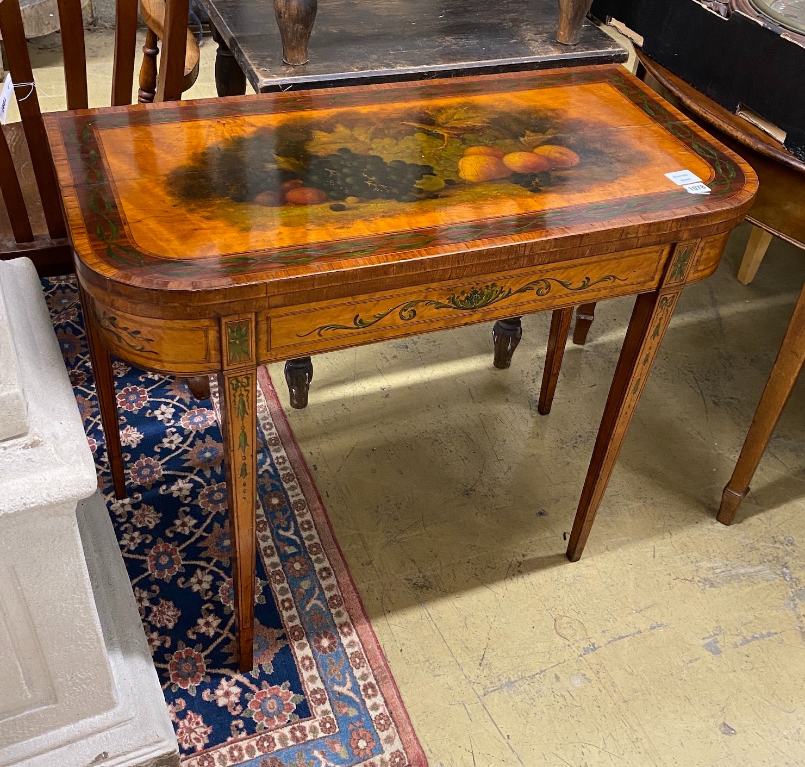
is the satinwood card table over 60 centimeters wide
Answer: Yep.
